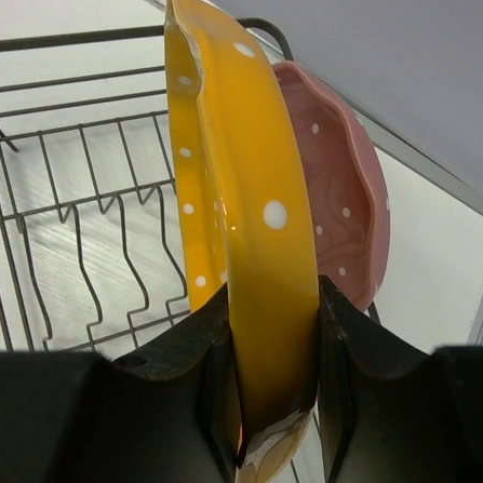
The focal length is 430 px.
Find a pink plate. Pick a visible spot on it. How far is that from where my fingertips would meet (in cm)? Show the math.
Where the fingertips would meet: at (279, 281), depth ≈ 14.9 cm
Pink plate: at (346, 186), depth ≈ 23.0 cm
Ahead = object depth - fingertip depth = 23.0 - 14.9 = 8.1 cm
Right of the fingertips ≈ 3.6 cm
Down from the fingertips ≈ -4.0 cm
Straight-line distance = √(ahead² + right² + down²) = √(8.1² + 3.6² + (-4.0)²) = 9.7 cm
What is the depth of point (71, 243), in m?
0.346
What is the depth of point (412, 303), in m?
0.431
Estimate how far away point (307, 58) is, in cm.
44.2
